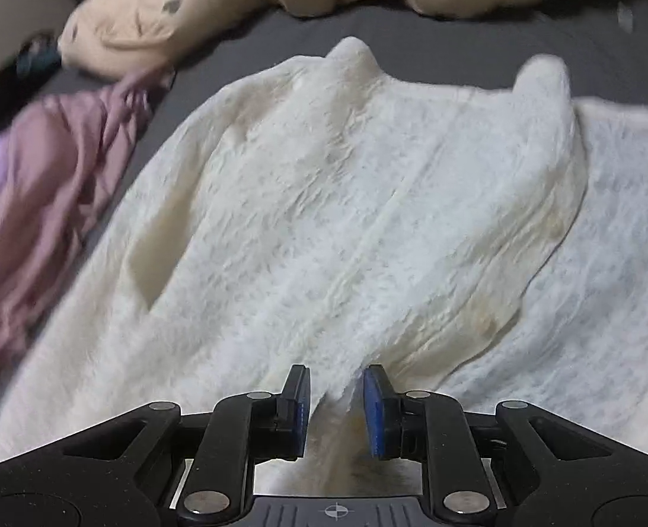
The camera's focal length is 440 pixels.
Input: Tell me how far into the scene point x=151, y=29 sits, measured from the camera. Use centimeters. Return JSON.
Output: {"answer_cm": 43.2}
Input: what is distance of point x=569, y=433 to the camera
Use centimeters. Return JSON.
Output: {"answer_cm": 7.4}
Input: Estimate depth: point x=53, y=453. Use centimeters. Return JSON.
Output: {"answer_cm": 6.3}
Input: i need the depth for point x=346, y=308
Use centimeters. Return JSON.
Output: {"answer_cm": 22.1}
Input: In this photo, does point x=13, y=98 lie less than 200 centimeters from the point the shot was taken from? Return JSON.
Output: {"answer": true}
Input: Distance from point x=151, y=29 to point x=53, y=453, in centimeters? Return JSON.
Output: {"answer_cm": 50.0}
